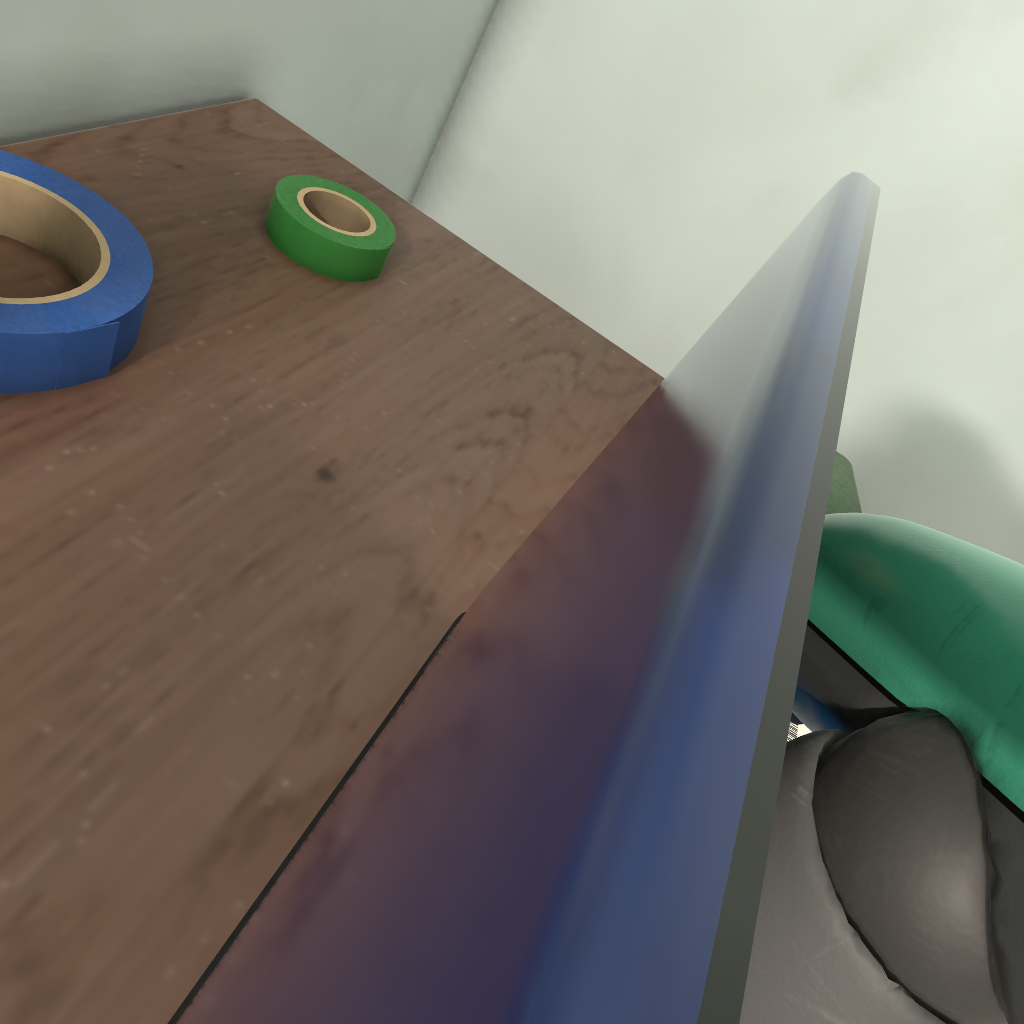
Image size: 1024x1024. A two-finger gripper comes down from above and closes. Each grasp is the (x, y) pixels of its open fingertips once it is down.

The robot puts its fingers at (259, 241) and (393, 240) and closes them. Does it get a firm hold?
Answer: Yes

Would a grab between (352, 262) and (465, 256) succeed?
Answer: No

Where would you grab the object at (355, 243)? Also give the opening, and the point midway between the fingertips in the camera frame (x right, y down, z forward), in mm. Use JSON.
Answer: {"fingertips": [[246, 200], [403, 270]], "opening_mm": 83, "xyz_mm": [-94, -139, 454]}

